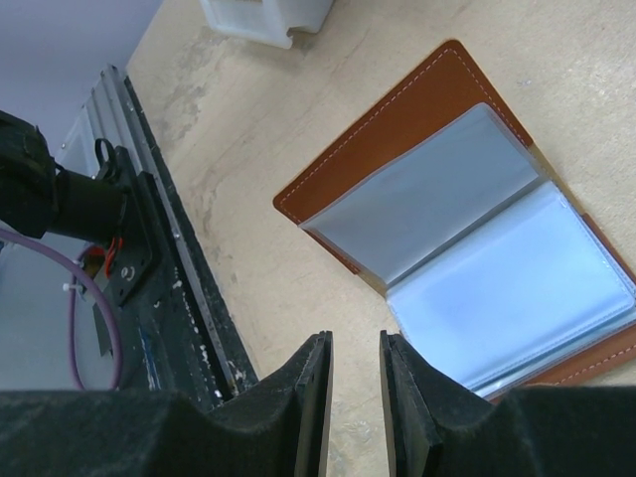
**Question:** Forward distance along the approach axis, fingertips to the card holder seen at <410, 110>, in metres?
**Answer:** 0.076m.

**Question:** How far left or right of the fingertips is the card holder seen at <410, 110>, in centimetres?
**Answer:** 2.2cm right.

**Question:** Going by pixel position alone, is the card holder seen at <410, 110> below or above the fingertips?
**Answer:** Above.

